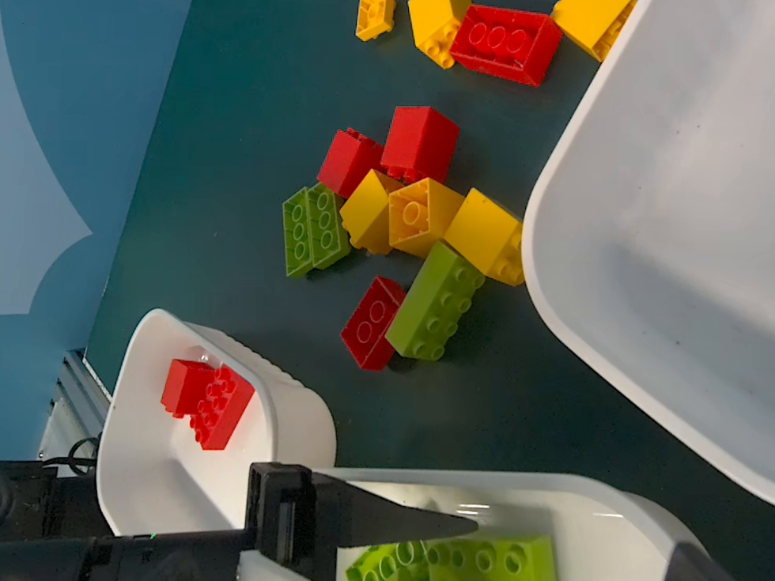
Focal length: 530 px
Which side edge of the frame is the yellow lego at column 592, row 9 farthest from: left or right?
Left
Which way, right or left, should the yellow lego at column 592, row 9 be pushed, as seen from the camera, to bring it to the middle of the picture?
Left
